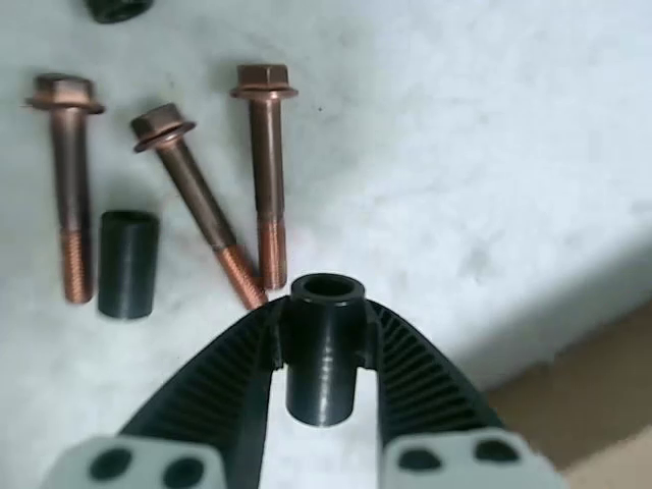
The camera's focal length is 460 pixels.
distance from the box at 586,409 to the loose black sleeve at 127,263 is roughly 15.2 centimeters
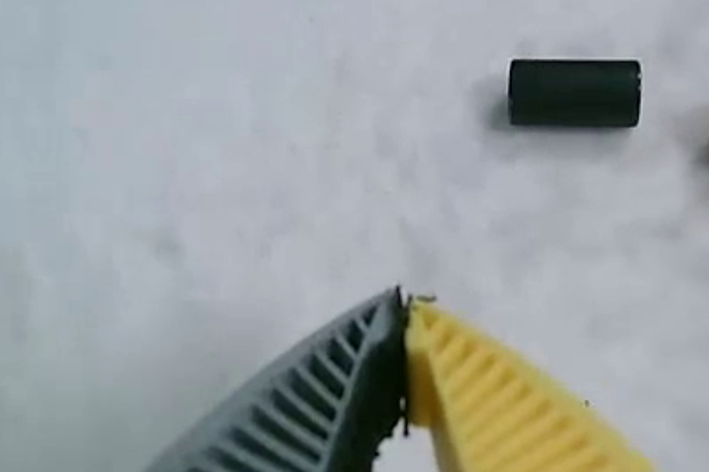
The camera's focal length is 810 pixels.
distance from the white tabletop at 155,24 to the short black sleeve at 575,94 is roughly 12.2 centimeters
